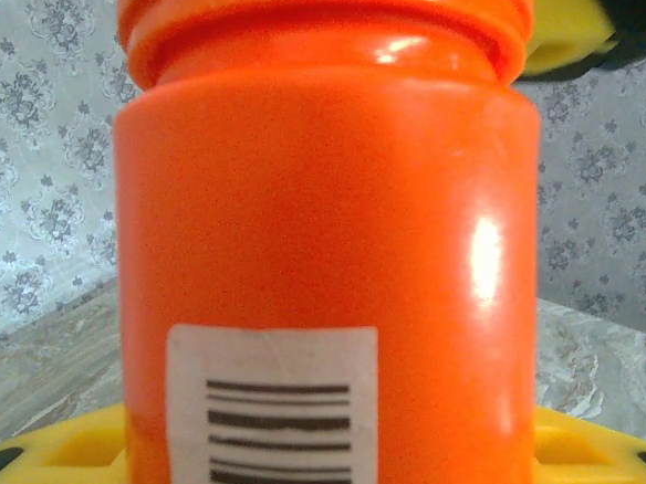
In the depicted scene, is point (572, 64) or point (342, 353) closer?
point (342, 353)

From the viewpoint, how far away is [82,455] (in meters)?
0.066

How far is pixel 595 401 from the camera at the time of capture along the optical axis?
41.6 centimetres

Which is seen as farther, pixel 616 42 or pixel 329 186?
pixel 616 42

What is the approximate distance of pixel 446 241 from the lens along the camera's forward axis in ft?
0.147

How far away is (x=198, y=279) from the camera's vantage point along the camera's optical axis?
4.6 centimetres

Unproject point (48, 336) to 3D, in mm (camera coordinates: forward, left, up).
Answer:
(457, 293, -101)

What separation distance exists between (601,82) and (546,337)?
0.299 m

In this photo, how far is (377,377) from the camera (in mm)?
44

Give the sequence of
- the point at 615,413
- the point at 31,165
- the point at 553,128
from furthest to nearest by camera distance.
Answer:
the point at 553,128 > the point at 31,165 > the point at 615,413

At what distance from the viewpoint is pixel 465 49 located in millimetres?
50

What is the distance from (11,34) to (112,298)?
28.8cm

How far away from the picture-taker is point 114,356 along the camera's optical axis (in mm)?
438

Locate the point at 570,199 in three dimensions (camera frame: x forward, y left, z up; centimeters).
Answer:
(56.0, -32.0, 5.5)

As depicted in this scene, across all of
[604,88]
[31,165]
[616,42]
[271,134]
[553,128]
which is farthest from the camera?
[553,128]

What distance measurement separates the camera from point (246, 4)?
1.71 inches

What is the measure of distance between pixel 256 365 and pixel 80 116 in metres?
0.515

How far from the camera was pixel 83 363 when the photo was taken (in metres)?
0.429

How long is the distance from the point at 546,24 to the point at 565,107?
1.630 feet

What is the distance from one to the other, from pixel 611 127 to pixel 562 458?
0.560m

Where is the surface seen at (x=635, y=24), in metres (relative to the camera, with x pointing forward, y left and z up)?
(0.103, -0.075, 0.052)

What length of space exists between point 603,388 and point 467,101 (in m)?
0.498

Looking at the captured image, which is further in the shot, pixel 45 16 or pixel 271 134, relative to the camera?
pixel 45 16
